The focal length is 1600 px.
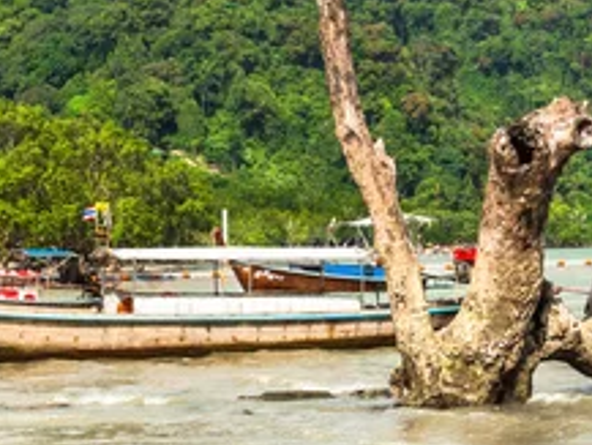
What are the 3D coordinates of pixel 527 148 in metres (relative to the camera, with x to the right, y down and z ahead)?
(2.63, -0.85, 18.55)

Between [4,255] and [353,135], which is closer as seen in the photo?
[353,135]

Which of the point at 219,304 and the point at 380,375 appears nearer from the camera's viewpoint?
the point at 380,375

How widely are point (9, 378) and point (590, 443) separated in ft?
40.2

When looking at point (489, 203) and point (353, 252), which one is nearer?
point (489, 203)

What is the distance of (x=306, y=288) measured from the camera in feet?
148

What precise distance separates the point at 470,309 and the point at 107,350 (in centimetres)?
1117

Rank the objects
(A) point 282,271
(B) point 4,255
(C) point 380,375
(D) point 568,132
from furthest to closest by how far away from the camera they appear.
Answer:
(B) point 4,255
(A) point 282,271
(C) point 380,375
(D) point 568,132

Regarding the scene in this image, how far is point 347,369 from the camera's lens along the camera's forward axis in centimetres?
2859

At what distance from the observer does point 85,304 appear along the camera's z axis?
1290 inches

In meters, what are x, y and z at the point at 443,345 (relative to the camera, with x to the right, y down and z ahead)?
(1.82, 1.52, 20.34)

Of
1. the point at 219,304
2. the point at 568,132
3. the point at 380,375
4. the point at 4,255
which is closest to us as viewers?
the point at 568,132

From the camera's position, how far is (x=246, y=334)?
3065 centimetres

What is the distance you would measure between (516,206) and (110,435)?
219 inches

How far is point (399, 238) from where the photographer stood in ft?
68.1

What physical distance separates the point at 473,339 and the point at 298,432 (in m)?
2.56

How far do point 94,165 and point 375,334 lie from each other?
48.5 meters

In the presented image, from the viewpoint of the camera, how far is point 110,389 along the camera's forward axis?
25230mm

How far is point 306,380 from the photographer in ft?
86.7

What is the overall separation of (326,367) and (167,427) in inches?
371

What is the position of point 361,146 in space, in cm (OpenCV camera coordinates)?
(85, -100, 2112)

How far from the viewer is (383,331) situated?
3165 centimetres

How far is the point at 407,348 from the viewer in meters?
20.6
